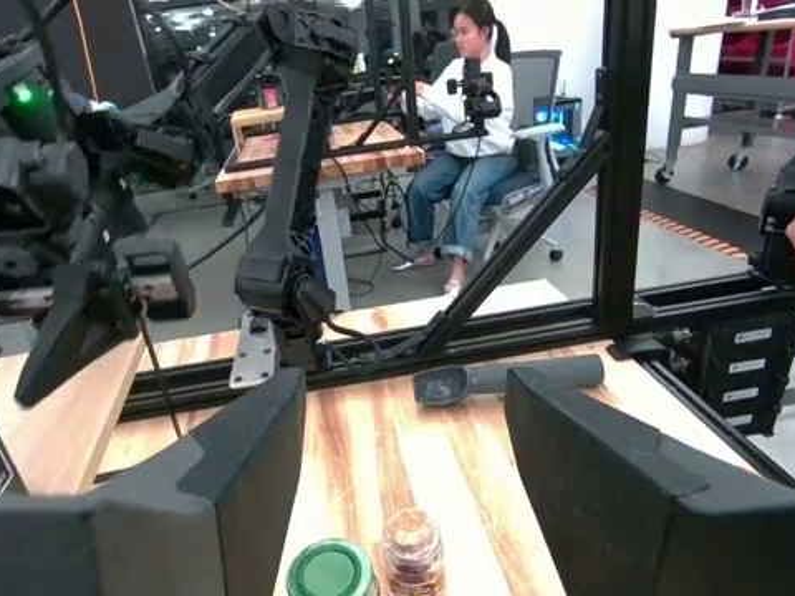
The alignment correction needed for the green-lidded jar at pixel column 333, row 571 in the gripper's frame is 2.7 cm left and 17.0 cm down.
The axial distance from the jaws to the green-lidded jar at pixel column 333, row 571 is 11.6 cm.
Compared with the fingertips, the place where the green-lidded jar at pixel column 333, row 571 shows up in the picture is lower.
